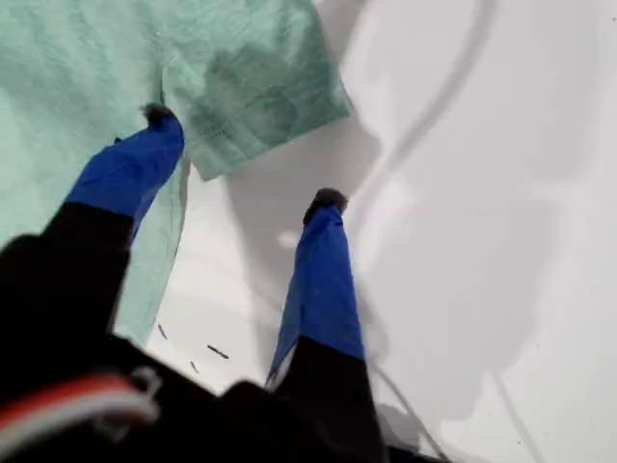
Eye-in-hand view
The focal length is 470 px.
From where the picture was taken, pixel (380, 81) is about 212 millimetres away.
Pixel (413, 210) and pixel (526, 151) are 55 millimetres apart.
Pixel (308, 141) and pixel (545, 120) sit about 104 millimetres from each other.
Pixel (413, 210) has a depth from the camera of 231 millimetres.
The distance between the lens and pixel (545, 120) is 201 millimetres.
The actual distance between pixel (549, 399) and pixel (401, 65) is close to 189 millimetres.
